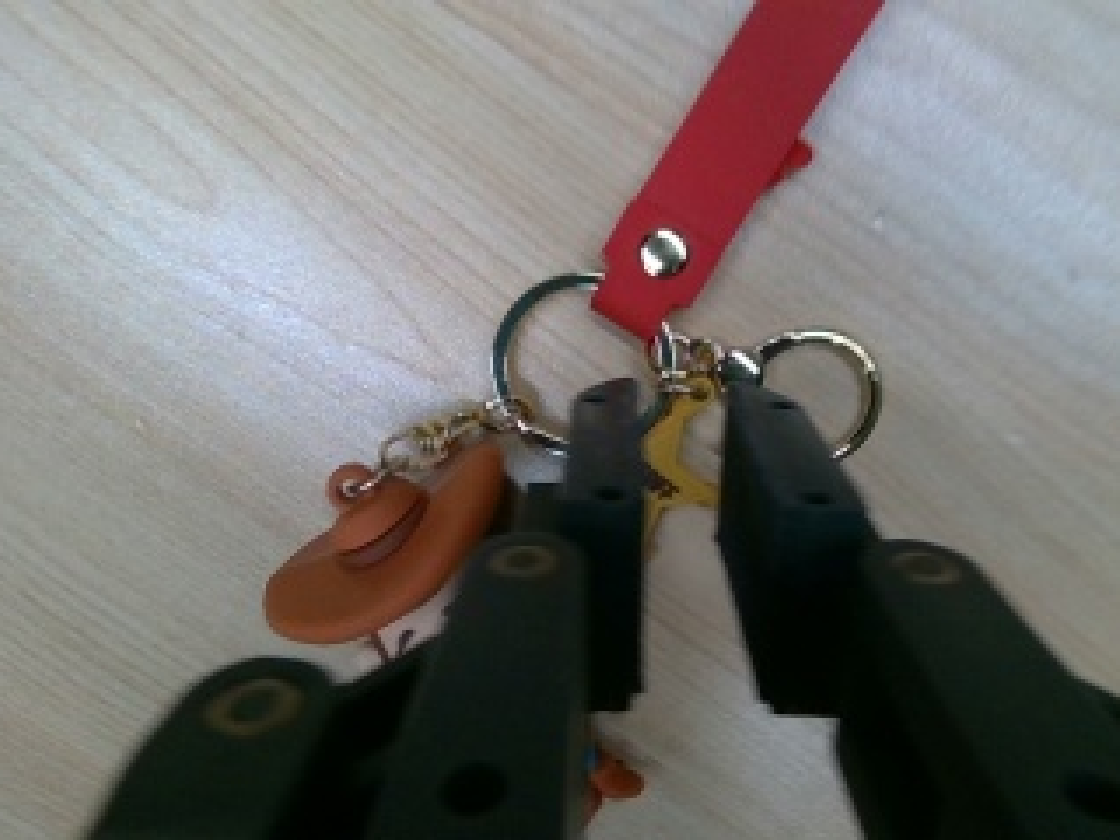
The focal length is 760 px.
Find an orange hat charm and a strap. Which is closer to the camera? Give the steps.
Orange hat charm: pixel (376, 561), depth: about 9.5 cm
Strap: pixel (733, 141), depth: about 11.8 cm
Depths: 9.5 < 11.8
Closer to the camera: orange hat charm
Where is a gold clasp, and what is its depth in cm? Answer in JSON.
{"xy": [677, 449], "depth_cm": 11.3}
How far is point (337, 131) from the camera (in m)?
0.123
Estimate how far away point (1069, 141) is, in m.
0.119
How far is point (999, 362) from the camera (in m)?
0.126
